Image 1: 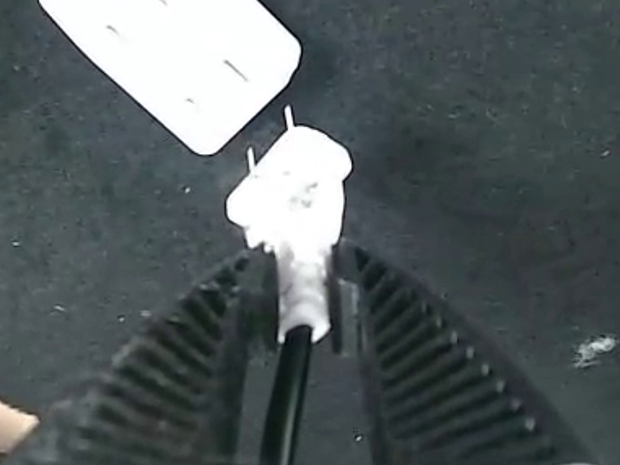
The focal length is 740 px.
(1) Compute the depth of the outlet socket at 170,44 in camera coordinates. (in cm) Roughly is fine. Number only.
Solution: 15
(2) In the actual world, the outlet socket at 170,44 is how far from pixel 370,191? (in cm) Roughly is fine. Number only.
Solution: 6
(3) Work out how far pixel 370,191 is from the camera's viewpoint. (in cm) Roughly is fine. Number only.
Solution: 18
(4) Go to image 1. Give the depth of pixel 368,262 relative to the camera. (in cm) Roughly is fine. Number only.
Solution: 13
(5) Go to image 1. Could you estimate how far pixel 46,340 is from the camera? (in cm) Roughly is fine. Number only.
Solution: 21
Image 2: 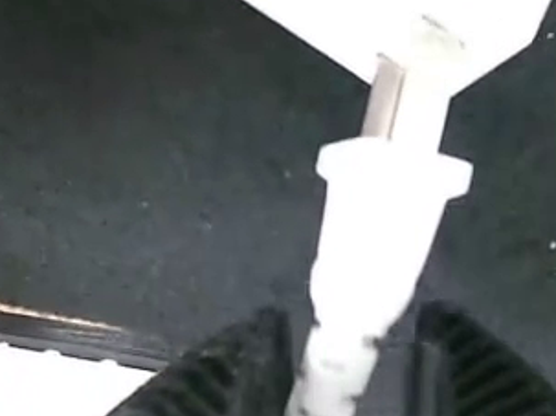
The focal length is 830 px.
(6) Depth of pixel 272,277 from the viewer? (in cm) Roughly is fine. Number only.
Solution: 17
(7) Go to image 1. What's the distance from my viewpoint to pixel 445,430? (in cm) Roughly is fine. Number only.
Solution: 9
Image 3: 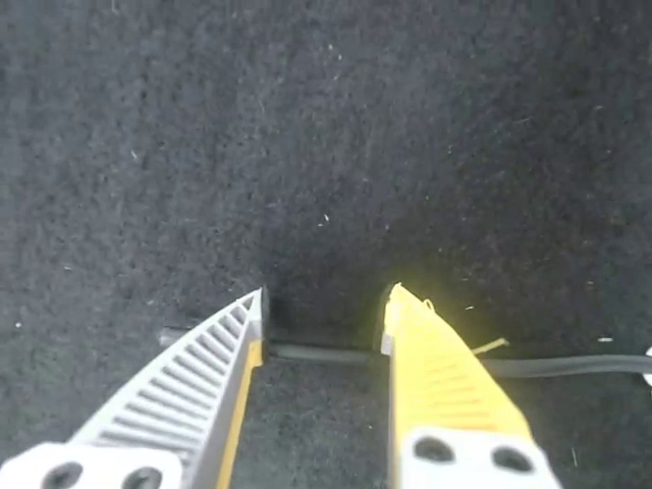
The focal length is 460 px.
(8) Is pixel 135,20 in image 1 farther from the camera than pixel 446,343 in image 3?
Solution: yes
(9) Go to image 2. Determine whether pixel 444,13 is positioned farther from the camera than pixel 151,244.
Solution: no
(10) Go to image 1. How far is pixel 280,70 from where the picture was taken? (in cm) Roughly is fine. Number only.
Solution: 15
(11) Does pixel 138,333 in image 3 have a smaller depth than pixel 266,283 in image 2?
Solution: yes
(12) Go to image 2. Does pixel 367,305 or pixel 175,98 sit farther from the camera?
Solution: pixel 175,98
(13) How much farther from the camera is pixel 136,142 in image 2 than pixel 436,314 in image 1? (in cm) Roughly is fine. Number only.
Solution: 5
